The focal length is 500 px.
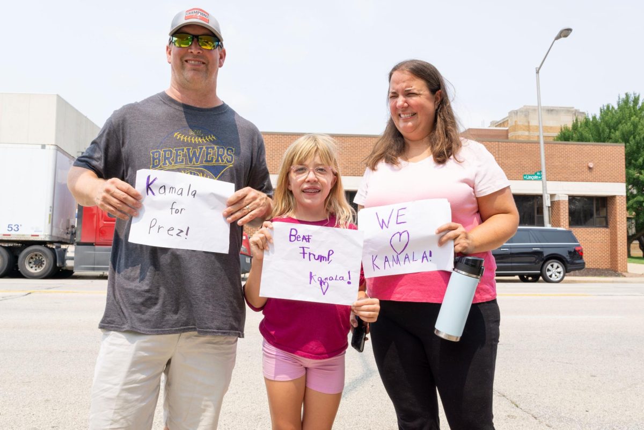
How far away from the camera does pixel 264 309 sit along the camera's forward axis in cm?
264

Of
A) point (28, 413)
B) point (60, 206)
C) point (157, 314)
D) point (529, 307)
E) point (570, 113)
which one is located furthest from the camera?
point (570, 113)

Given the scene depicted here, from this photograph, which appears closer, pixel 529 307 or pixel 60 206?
pixel 529 307

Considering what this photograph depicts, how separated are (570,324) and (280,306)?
7.42 meters

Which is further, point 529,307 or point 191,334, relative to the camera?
point 529,307

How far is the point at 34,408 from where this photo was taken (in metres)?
4.18

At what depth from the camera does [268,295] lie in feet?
8.13

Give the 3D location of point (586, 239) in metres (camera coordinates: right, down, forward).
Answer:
(12.48, 1.15, 23.69)

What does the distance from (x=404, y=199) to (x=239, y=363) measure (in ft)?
13.0

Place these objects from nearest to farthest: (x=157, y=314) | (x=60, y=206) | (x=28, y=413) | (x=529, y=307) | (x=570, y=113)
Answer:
(x=157, y=314) → (x=28, y=413) → (x=529, y=307) → (x=60, y=206) → (x=570, y=113)

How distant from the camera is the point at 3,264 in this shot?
14.6 m

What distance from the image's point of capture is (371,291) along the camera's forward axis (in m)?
2.52

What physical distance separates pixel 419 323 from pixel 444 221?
0.49 metres

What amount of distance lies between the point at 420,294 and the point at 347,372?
339 cm

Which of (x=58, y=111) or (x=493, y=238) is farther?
(x=58, y=111)

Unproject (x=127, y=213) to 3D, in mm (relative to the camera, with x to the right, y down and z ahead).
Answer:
(-875, -8, 2256)

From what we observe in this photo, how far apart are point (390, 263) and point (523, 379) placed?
361cm

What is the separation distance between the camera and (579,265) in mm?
16719

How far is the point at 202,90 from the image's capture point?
2.43 m

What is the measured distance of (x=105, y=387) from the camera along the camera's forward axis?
2189mm

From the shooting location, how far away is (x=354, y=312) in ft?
8.05

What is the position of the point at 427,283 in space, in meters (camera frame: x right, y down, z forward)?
(0.49, 0.32, 2.35)

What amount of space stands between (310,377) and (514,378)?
11.7 feet
